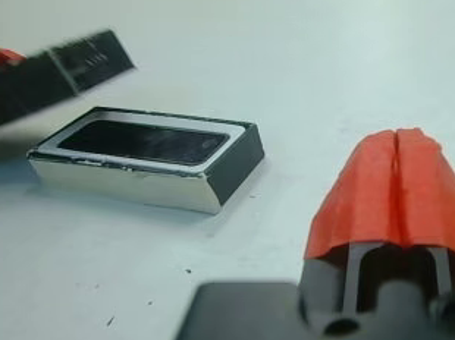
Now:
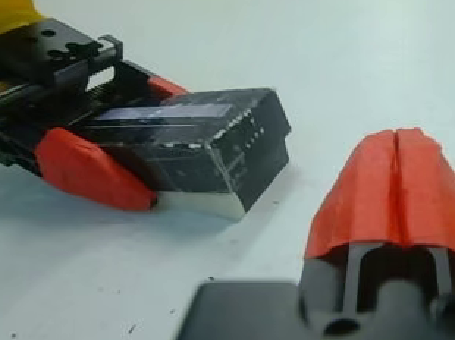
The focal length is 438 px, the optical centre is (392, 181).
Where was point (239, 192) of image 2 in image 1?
[216, 188]
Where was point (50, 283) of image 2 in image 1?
[27, 281]
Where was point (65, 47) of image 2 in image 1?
moved
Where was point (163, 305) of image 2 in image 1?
[141, 298]
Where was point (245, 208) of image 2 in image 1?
[221, 203]
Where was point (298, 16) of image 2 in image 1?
[277, 16]
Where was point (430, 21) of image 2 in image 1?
[408, 19]
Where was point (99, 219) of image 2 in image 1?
[76, 217]
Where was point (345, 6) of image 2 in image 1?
[323, 6]
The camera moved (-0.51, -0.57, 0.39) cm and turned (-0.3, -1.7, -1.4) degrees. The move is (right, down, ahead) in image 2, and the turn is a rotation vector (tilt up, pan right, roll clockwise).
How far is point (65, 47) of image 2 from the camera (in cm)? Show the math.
Same point in image 1: it moved, so can't triangulate
Depth by eye ≈ 21.5 cm
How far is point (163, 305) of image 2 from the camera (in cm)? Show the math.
Same point in image 1: (141, 298)
Lens distortion: small
With the camera's turn undone = (141, 298) rotated by (0.3, 1.7, 1.4) degrees = (156, 288)
Disparity in y = 288 - 305 = -17 px
Pixels from centre = 288 - 181 = 107 px
Depth = (focal length × move down - pixels from centre × move ahead) / disparity = (438 × (-0.57) - 107 × 0.39) / (-17) = (-249.66 - 41.73) / (-17) = -291.39 / (-17) = 17.1 cm
